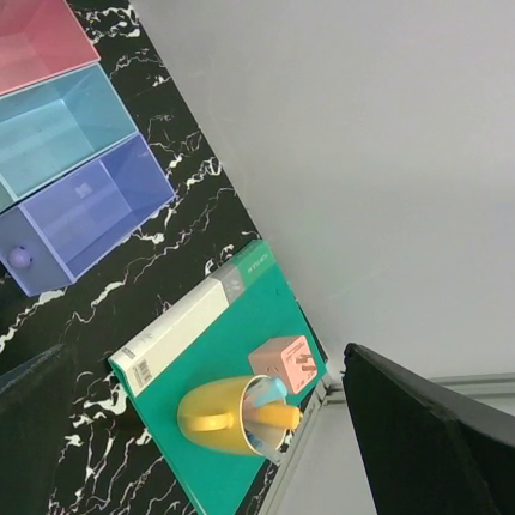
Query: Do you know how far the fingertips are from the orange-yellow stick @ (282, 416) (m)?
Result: 0.366
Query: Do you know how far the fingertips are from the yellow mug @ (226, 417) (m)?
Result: 0.316
